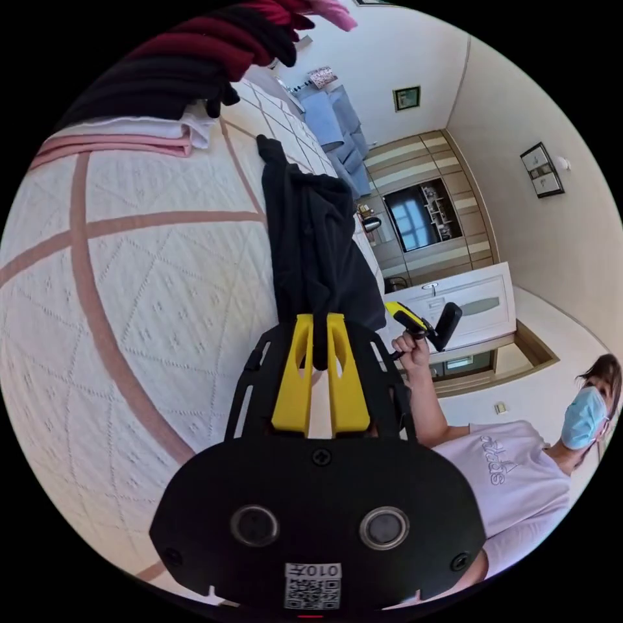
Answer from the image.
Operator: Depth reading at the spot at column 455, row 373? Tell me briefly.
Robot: Roughly 297.7 cm.
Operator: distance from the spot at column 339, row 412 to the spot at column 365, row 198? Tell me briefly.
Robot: I get 413.6 cm.
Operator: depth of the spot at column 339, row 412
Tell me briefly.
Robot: Close to 6.6 cm.
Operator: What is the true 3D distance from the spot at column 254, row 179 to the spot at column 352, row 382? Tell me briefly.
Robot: Roughly 26.8 cm in a straight line.
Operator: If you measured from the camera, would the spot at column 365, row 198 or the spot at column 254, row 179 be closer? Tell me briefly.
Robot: The spot at column 254, row 179, by the look of it.
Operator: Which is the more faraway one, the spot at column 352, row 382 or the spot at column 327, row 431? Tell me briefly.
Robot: I'd go with the spot at column 327, row 431.
